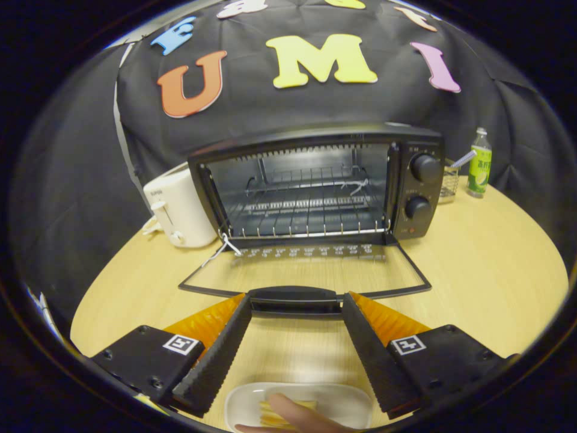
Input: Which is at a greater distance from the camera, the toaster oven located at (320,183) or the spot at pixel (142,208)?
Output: The spot at pixel (142,208).
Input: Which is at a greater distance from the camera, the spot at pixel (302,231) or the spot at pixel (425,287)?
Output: The spot at pixel (302,231).
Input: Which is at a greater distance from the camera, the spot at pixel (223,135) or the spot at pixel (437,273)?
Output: The spot at pixel (223,135).
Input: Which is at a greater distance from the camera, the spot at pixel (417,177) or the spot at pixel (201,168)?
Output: The spot at pixel (201,168).
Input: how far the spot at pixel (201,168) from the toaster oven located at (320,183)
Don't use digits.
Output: Twenty-five centimetres.
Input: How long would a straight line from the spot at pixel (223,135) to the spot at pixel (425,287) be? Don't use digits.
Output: Seventy centimetres.
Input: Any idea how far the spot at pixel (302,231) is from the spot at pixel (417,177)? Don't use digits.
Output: Eighteen centimetres.
